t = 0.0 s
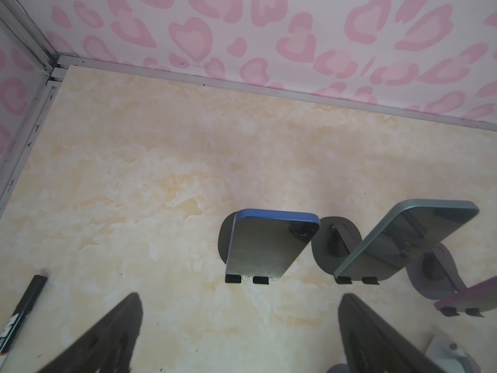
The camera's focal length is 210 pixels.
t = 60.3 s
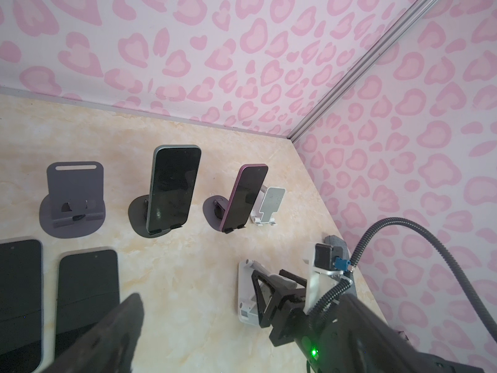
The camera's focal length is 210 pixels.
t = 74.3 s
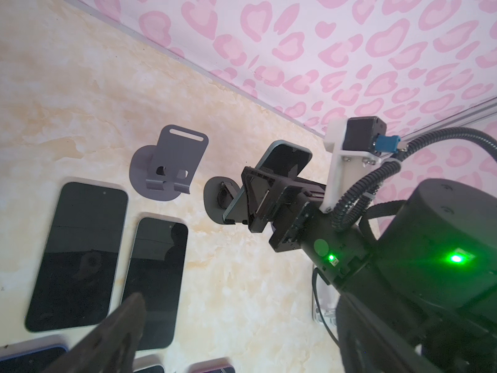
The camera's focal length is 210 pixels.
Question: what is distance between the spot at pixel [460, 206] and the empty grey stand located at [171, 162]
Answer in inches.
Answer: 10.2in

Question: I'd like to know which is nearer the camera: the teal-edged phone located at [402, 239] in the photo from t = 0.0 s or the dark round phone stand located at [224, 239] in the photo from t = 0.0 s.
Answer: the teal-edged phone

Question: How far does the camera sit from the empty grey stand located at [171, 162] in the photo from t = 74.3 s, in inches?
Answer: 10.1in

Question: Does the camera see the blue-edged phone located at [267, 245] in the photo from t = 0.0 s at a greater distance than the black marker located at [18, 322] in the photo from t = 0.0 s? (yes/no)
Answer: no

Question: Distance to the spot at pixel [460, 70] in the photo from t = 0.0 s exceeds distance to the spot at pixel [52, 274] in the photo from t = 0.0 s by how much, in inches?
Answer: 3.5in

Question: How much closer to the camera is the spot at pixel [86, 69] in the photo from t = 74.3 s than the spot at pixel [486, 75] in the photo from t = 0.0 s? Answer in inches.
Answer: 2.8in

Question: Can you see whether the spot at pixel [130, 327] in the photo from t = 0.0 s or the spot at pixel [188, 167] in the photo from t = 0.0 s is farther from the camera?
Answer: the spot at pixel [188, 167] in the photo from t = 0.0 s

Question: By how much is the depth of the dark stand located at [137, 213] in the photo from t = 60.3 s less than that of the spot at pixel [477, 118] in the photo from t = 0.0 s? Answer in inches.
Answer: 3.1in

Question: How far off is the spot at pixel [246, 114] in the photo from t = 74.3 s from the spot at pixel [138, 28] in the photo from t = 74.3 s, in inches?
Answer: 9.9in

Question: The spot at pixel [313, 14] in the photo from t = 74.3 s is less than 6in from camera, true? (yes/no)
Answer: no

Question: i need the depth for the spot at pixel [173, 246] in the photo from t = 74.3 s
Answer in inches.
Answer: 11.4in

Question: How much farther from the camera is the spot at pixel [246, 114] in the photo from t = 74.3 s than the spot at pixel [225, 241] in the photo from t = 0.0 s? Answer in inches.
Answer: 6.4in

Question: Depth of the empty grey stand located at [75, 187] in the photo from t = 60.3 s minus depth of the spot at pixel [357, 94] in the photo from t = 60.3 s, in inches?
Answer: -18.5in

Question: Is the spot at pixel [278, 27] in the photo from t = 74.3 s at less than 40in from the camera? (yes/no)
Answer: yes

